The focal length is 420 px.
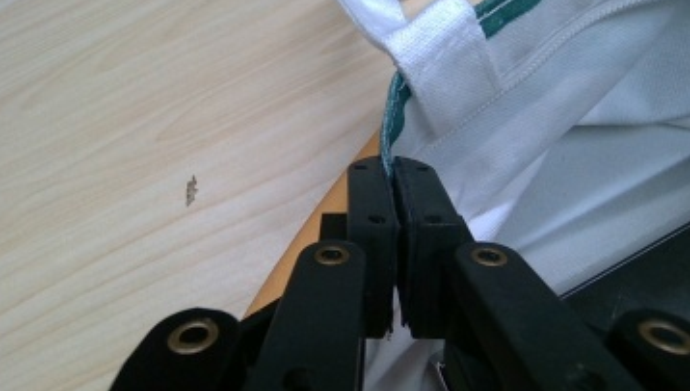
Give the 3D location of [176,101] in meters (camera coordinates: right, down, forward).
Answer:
(-0.094, -0.053, 0.235)

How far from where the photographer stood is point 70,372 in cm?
18.9

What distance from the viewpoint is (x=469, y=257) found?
76 mm

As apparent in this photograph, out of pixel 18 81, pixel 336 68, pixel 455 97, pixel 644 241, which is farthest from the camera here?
pixel 18 81

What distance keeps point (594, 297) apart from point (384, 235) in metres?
0.120

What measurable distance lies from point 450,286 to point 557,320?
2.3 centimetres

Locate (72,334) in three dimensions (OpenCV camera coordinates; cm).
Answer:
(-12.5, 6.4, 19.6)

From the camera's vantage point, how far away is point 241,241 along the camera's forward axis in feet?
0.647

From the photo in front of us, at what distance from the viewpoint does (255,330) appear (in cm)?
7.1

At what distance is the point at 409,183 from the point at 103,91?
222 millimetres

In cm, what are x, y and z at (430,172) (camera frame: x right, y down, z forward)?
(2.3, -0.6, 11.3)

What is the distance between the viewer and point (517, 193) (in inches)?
6.84

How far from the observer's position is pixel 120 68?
0.828 ft

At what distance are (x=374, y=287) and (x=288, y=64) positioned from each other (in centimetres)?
17.5

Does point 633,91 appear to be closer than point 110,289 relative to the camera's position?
Yes

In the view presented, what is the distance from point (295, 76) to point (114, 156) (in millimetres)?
107

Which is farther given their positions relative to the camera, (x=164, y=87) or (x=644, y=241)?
(x=164, y=87)

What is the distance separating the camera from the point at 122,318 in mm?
194

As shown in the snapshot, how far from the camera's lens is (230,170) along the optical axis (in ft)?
0.697

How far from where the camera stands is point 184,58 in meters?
0.246

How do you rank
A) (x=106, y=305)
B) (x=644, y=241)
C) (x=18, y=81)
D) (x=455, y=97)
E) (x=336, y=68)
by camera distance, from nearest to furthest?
(x=455, y=97), (x=644, y=241), (x=106, y=305), (x=336, y=68), (x=18, y=81)

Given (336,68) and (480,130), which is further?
(336,68)

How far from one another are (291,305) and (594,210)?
15.6cm
